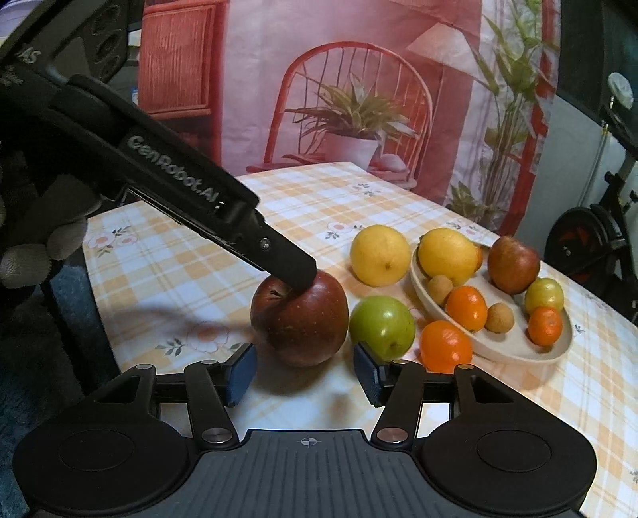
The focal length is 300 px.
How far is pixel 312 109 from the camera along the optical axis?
24.42 inches

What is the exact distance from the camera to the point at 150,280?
0.811 feet

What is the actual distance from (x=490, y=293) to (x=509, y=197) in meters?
0.790

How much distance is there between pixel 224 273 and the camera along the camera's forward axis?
267 mm

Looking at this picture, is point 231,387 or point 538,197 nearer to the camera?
point 231,387

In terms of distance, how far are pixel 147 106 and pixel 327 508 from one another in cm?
75.8

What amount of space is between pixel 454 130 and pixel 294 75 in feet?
1.511

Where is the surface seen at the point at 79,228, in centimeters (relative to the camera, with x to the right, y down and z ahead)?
(-10.7, -2.4, 11.0)

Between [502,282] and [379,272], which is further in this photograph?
[502,282]

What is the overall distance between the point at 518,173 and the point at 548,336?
0.858 meters

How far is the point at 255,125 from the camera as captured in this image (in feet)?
2.060

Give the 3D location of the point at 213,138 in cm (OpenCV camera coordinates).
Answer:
(-21.7, -33.0, 62.3)

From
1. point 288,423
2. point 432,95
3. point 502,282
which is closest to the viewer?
point 288,423

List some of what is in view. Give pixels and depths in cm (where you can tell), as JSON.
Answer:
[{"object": "beige plate", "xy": [514, 353]}, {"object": "green fruit", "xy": [383, 323], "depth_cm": 15.9}, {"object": "apple", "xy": [303, 323], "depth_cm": 15.0}, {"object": "lemon", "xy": [379, 255], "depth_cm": 24.4}]

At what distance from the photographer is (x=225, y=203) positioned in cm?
9.2

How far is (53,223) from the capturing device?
3.70 inches

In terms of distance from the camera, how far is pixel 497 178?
779 mm

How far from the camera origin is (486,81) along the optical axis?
58.7cm
